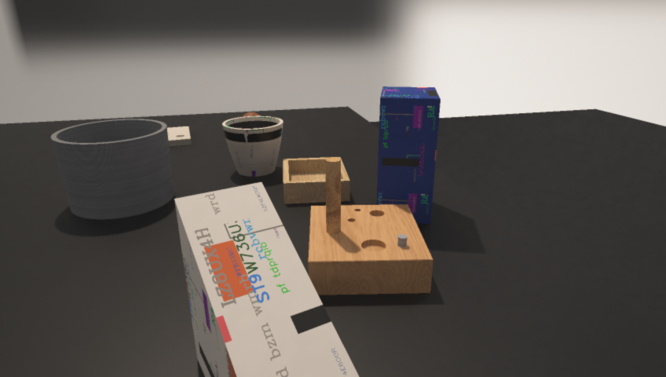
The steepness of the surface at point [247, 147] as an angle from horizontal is 79 deg.
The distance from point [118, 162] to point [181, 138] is 283 mm.
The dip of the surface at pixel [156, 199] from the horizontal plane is 88 deg.
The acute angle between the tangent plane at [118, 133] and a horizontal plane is 89 deg.
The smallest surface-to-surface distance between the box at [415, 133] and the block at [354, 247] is 18 mm.
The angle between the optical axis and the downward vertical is 69 deg.
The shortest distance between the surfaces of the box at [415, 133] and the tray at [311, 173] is 32 mm.
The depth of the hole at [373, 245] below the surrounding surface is 5 mm.
